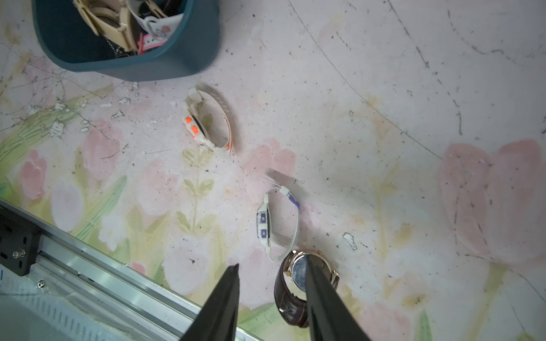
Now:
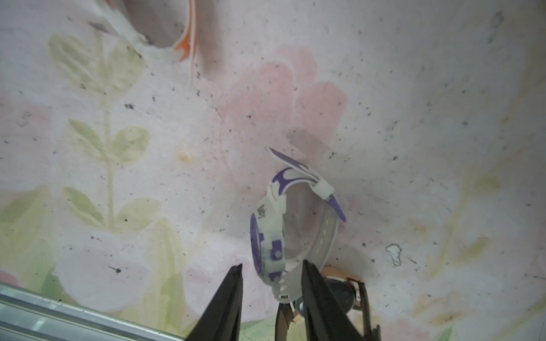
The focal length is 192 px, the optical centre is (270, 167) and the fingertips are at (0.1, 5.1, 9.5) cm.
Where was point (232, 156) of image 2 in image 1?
[248, 187]
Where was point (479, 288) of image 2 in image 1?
[427, 268]
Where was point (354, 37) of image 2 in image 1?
[292, 130]
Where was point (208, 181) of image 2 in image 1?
[238, 201]
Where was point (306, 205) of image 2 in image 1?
[288, 210]
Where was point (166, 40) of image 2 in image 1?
[221, 144]
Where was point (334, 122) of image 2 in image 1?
[292, 165]
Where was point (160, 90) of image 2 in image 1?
[219, 162]
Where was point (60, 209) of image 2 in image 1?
[172, 223]
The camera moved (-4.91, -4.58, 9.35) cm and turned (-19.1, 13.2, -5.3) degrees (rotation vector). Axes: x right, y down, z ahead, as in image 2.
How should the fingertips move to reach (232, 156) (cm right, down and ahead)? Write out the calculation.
In image 1: (248, 187)
Lens distortion: small
Without the rotation = (248, 187) rotated by (19.1, -13.2, 5.3) degrees = (201, 117)
Disparity in y = 117 - 156 = -39 px
Pixels from centre = 117 - 167 = -50 px
Depth = (focal length * move down - pixels from centre * move ahead) / disparity = (192 * (-4.58) - (-50) * 9.35) / (-39) = (-879.36 - (-467.5)) / (-39) = -411.86 / (-39) = 10.6 cm
Right of the camera = (x - centre x) * depth / focal length = (232 - 270) * 10.6 / 192 = -2.1 cm
Down from the camera = (y - centre y) * depth / focal length = (156 - 167) * 10.6 / 192 = -0.6 cm
Offset = (right, down, depth) - fingertips = (-2.1, -0.6, 10.6) - (0.1, 5.1, 9.5) = (-2.2, -5.7, 1.1) cm
Would the fingertips close on that exact spot? no
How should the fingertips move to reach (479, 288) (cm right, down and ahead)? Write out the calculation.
In image 1: (427, 268)
Lens distortion: small
Without the rotation = (427, 268) rotated by (19.1, -13.2, 5.3) degrees = (348, 197)
Disparity in x = 348 - 479 = -131 px
Pixels from centre = 348 - 270 = 78 px
Depth = (focal length * move right - pixels from centre * move ahead) / disparity = (192 * (-4.91) - 78 * 9.35) / (-131) = (-942.72 - 729.3) / (-131) = -1672.02 / (-131) = 12.8 cm
Right of the camera ~ 14.0 cm
Down from the camera ~ 7.7 cm
Offset = (right, down, depth) - fingertips = (14.0, 7.7, 12.8) - (0.1, 5.1, 9.5) = (13.9, 2.6, 3.3) cm
Would the fingertips close on that exact spot? no
